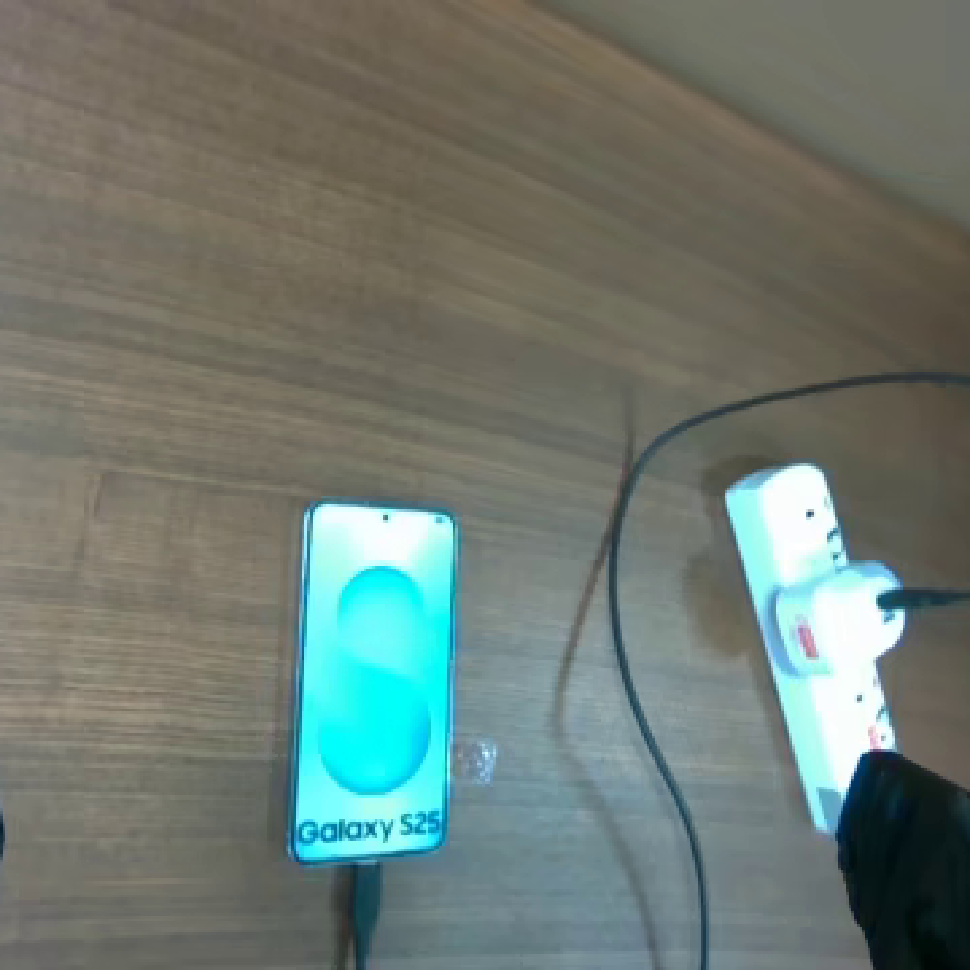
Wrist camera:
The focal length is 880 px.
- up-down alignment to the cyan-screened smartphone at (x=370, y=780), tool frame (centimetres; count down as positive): 19.5
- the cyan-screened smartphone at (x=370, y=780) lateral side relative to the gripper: left
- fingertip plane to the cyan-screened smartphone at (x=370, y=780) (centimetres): 20.0
